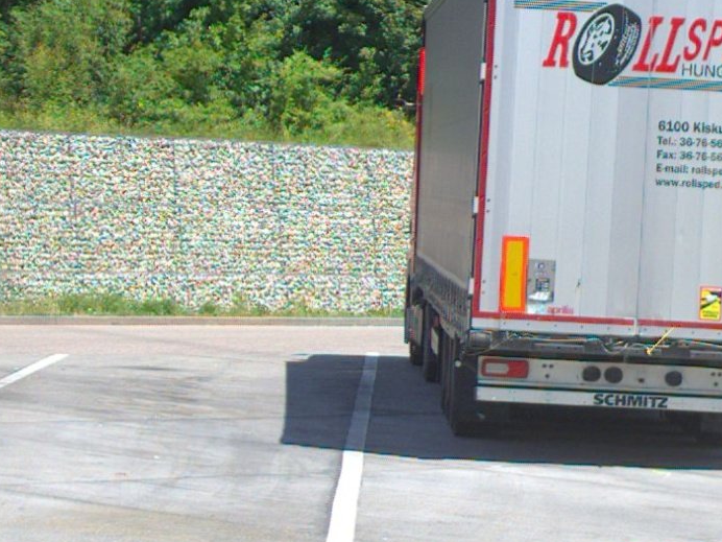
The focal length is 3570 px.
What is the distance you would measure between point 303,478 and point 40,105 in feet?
103

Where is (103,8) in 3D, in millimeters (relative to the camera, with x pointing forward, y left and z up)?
(55748, 3992, 4035)

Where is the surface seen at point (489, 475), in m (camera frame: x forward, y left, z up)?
(25.57, -0.92, -1.45)

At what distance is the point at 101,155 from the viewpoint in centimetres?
5196

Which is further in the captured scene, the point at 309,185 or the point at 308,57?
the point at 308,57

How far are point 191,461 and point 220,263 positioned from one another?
2788cm

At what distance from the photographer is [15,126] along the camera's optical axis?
50907 millimetres

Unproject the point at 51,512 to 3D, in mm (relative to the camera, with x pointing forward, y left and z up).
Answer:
(21311, 1846, -1427)

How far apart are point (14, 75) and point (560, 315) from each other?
2769cm

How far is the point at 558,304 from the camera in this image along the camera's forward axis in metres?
26.6

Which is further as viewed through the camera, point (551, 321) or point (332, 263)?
point (332, 263)

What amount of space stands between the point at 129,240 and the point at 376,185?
5208 mm

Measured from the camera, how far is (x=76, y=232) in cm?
5146

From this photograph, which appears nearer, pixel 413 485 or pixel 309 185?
pixel 413 485

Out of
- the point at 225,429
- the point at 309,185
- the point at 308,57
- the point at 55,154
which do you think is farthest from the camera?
the point at 308,57

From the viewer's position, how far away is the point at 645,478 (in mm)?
25535

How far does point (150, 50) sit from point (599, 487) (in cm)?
3173

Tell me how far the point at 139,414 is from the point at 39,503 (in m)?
8.05

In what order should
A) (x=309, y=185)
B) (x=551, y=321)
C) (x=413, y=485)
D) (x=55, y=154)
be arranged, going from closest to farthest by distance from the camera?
(x=413, y=485)
(x=551, y=321)
(x=55, y=154)
(x=309, y=185)

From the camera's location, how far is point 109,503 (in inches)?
870

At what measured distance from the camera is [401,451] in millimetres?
27117

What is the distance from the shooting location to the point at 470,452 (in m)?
27.4

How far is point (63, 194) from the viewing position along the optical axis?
5134 cm
